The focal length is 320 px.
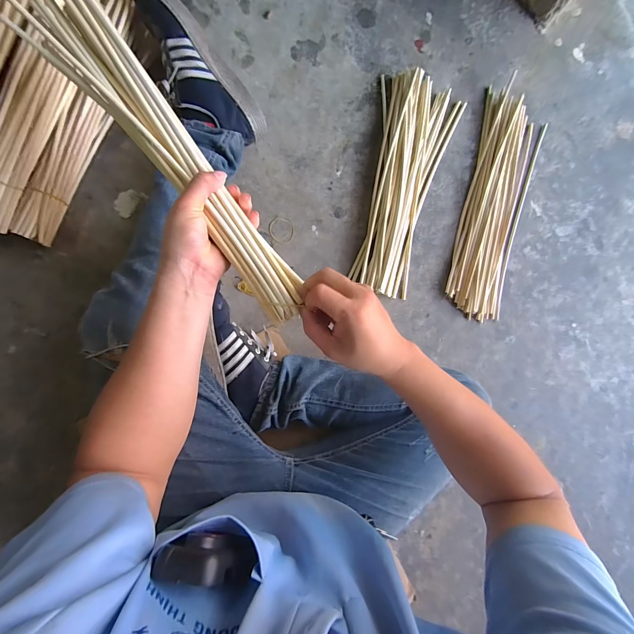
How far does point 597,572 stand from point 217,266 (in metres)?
0.433

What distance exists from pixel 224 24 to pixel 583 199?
32.41 inches

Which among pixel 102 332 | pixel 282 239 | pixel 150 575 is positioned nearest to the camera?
pixel 150 575

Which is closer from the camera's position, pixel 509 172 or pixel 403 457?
pixel 403 457

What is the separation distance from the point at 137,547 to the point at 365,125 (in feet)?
2.397

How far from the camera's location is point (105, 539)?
22.1cm

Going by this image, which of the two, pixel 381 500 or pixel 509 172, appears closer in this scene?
pixel 381 500

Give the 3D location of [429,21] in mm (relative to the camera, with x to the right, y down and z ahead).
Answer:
(234, -614, 660)

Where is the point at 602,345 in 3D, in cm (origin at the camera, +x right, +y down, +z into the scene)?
(62.6, 6.2, 69.5)

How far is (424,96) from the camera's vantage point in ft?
2.061

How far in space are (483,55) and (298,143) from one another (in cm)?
45.3

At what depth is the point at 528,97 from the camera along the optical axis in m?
0.691

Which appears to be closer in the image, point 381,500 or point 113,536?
point 113,536

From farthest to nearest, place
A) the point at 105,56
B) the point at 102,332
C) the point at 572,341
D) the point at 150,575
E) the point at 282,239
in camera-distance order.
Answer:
1. the point at 572,341
2. the point at 282,239
3. the point at 102,332
4. the point at 105,56
5. the point at 150,575

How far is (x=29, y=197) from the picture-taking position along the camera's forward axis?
19.96 inches

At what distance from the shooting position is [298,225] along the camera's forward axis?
0.625 metres

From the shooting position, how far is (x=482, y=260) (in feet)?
2.098

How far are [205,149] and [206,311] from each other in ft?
1.011

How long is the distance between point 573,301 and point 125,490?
85.4cm

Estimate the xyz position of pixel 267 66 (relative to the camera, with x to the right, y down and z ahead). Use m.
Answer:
(-0.096, -0.489, 0.618)

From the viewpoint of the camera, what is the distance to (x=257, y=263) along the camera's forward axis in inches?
13.66

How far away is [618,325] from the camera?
0.702m

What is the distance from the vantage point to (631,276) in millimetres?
705
